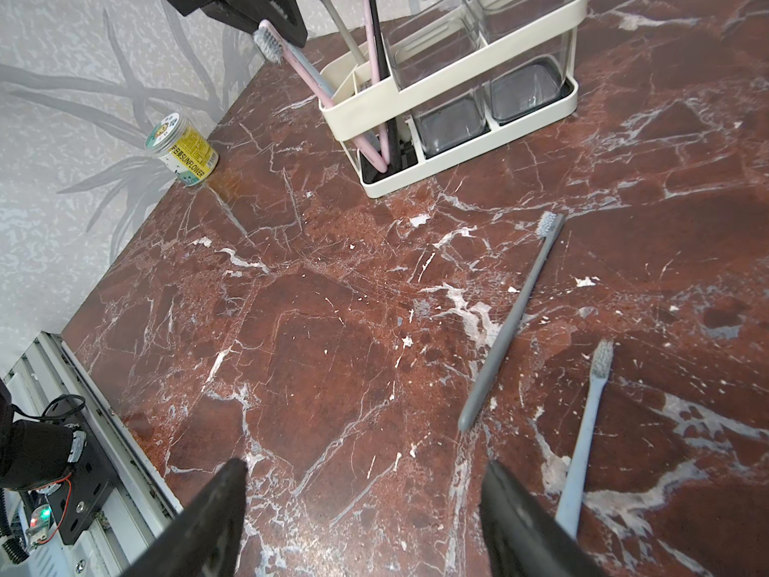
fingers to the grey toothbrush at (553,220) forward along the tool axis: 21cm.
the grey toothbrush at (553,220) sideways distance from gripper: 16cm right.
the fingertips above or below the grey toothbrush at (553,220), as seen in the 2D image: Below.
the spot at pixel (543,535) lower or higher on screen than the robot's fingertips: Lower.
